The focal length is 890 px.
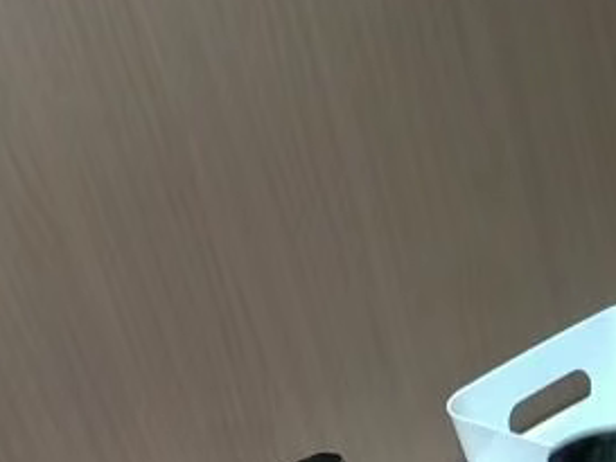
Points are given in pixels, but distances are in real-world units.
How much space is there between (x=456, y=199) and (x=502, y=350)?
133 millimetres

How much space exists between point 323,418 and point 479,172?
0.754 ft

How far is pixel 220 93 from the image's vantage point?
602 millimetres

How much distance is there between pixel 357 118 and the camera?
2.166 ft

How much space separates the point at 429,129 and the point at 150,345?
0.273 metres

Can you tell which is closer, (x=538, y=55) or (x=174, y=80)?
(x=174, y=80)

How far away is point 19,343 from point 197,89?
20.2cm

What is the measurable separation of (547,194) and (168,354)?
0.356 meters

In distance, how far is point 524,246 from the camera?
2.469 feet

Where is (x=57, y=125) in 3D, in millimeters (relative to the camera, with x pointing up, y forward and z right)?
(65, 543, -154)

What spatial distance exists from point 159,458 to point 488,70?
390 mm

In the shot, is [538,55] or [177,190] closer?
[177,190]

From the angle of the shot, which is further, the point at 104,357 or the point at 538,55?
the point at 538,55

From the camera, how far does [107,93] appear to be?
560 millimetres

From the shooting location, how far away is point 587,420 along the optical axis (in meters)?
0.647

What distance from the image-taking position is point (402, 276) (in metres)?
0.687

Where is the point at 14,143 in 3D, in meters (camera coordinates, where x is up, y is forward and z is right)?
(0.053, 0.529, -0.177)

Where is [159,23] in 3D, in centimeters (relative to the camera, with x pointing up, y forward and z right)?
(13.1, 57.7, -9.6)

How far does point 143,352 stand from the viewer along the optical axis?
57.4 centimetres

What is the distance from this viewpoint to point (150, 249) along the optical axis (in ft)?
1.890

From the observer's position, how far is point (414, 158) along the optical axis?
689 millimetres
